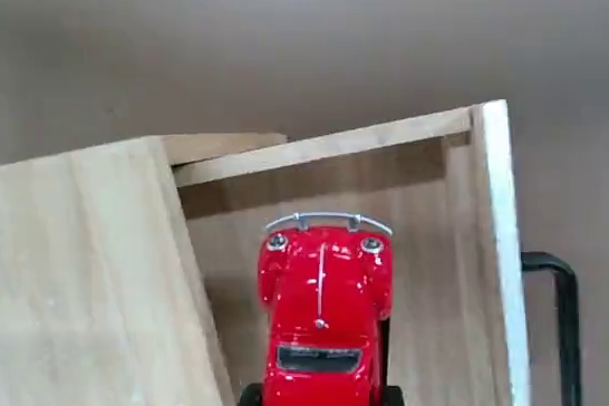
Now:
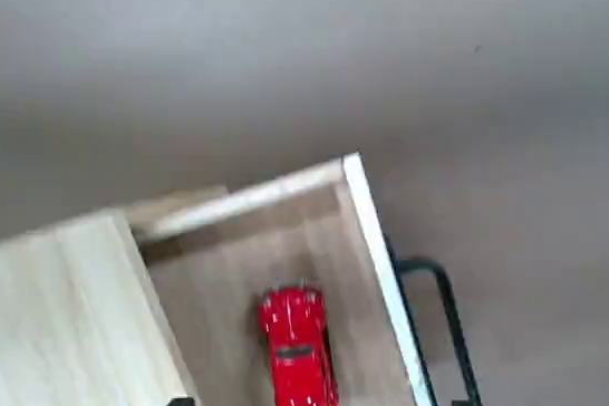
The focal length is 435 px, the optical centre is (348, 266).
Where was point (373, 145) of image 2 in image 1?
[476, 96]
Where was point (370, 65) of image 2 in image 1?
out of view
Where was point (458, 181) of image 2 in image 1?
[576, 156]
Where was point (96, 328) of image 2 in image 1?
[107, 279]
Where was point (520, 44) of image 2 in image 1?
out of view
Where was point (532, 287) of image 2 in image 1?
out of view
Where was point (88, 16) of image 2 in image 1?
out of view
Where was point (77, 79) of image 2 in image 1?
out of view
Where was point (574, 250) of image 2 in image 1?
out of view
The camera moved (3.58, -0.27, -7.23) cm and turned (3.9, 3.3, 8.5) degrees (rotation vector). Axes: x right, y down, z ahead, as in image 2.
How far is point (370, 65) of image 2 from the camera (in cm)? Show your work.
Same point in image 1: out of view, so can't triangulate
Depth ≈ 39.3 cm
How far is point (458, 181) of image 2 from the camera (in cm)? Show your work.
Same point in image 1: (576, 156)
Lens distortion: small
With the camera's turn undone = (576, 156) rotated by (-3.9, -3.3, -8.5) degrees = (526, 160)
Shift in x = 526 − 458 = 68 px
Pixels from centre = 526 − 348 = 178 px
Depth = (focal length × move right − pixels from centre × move ahead) ÷ shift = (435 × 3.58 − 178 × (-7.23)) ÷ 68 = (1557.3 − (-1286.94)) ÷ 68 = 2844.24 ÷ 68 = 41.8 cm
